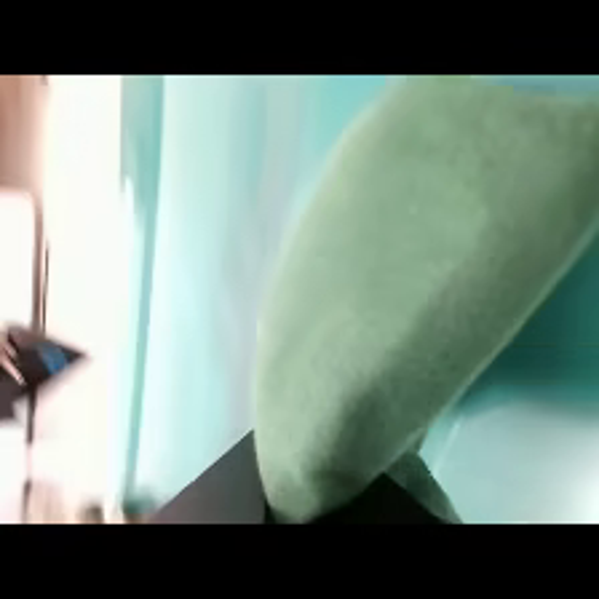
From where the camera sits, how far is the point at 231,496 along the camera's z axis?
138 mm

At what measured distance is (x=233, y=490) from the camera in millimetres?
141

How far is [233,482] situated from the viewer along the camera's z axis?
0.476ft
